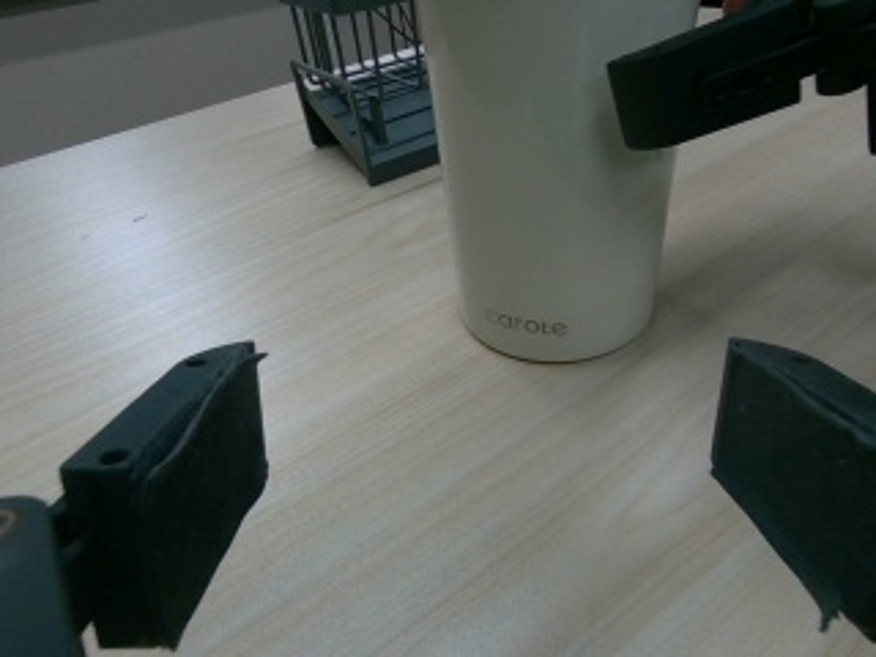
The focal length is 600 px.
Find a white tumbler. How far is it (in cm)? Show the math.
Pixel: (557, 198)
Edge pixels: (444, 180), (669, 180)
Size in the image = 669 - 444 = 225 px
True size: about 7.6 cm
Depth = focal length * true size / size in the image = 600 * 7.6 / 225 = 20.3 cm
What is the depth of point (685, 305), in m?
0.244
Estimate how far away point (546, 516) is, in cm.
17.4
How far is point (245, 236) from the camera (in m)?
0.335
